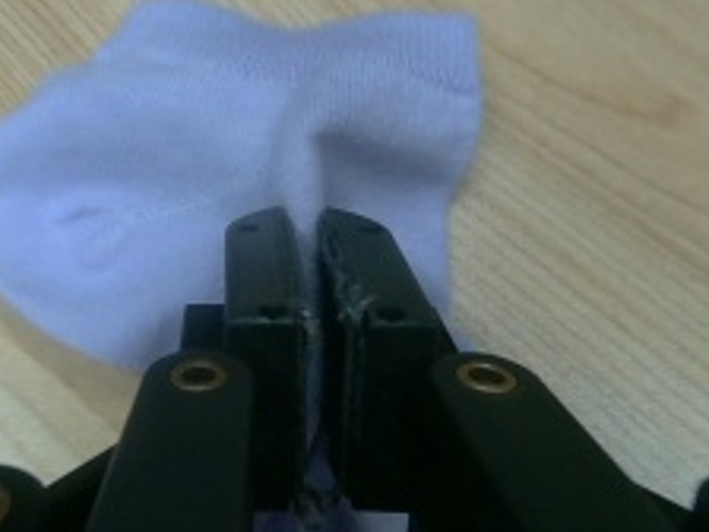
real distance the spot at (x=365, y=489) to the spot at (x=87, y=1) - 11.5 cm.
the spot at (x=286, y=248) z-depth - 8.9 cm.
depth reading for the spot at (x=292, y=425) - 7.9 cm.
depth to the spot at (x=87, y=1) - 13.8 cm.
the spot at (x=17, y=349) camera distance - 11.2 cm.
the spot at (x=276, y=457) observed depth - 8.0 cm.
